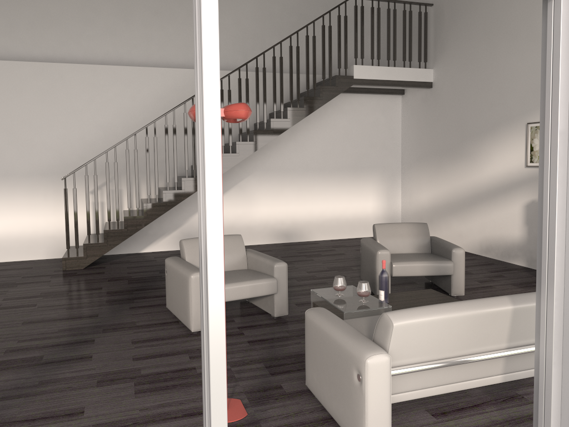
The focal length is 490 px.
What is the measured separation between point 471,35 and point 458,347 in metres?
6.17

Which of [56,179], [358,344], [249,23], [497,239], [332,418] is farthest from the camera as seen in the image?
[249,23]

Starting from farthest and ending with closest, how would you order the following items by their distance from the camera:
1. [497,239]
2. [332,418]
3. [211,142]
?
1. [497,239]
2. [332,418]
3. [211,142]

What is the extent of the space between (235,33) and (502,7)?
15.4 ft

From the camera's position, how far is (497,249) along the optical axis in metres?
7.13

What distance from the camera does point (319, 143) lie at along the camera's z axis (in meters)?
8.93

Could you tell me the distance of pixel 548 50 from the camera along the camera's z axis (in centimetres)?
216

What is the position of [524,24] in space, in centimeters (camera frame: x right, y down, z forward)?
(318, -224, 651)

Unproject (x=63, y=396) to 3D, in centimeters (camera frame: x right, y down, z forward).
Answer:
(-140, 128, 312)

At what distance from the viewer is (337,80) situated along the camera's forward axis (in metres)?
7.89

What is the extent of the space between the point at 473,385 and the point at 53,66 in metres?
7.24

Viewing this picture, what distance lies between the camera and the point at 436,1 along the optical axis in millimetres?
8280

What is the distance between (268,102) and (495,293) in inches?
194

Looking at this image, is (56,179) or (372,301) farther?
(56,179)

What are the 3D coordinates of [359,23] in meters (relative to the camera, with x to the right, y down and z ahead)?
(1.55, -3.52, 10.13)

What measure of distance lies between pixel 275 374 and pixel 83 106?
5.86m

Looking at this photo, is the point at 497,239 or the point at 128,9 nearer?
the point at 497,239

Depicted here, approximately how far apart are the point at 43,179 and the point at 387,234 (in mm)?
5259

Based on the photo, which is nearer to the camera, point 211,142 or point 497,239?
point 211,142

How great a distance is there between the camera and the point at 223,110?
2.73 m

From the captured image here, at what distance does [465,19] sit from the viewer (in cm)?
760

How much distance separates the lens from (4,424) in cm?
279

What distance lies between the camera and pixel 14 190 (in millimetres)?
7427
